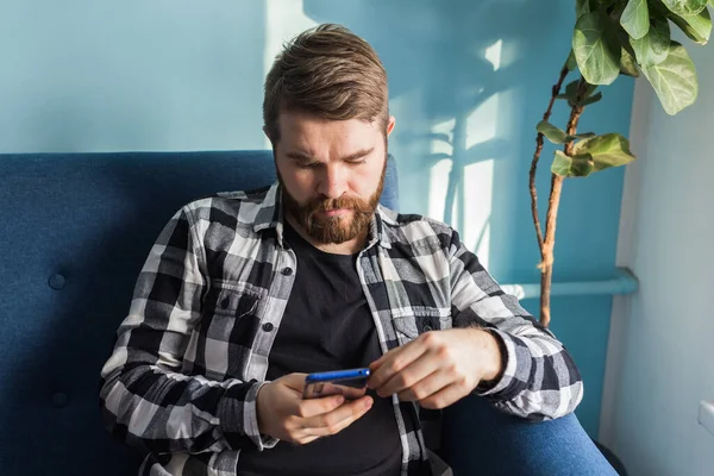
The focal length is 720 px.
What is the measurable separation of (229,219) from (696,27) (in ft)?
2.77

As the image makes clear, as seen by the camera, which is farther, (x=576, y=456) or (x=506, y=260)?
(x=506, y=260)

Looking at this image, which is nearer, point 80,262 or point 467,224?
point 80,262

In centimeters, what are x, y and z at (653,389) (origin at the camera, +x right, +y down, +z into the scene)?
(70, 36, 169)

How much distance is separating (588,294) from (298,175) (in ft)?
3.17

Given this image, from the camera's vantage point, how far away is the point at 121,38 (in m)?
1.45

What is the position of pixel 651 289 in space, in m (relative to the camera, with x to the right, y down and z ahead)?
(0.70, 0.12, 1.70)

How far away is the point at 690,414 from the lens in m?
1.52

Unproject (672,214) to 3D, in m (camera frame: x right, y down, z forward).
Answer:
(0.70, -0.05, 1.58)

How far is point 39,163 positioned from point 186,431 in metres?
0.54

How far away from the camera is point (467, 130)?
164 cm

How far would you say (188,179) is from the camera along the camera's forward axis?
131 centimetres

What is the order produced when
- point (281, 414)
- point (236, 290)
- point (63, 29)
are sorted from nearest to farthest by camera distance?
point (281, 414), point (236, 290), point (63, 29)

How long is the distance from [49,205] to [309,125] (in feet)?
1.62

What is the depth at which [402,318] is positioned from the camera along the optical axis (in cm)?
119

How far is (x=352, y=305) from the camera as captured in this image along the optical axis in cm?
118

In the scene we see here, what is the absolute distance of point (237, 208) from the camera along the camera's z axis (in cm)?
123

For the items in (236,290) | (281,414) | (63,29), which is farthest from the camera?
(63,29)

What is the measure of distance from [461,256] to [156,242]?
0.52 metres

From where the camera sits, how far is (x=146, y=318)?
114 cm

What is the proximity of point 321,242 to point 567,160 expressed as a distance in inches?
22.4

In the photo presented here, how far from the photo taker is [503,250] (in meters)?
1.75

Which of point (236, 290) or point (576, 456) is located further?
point (236, 290)
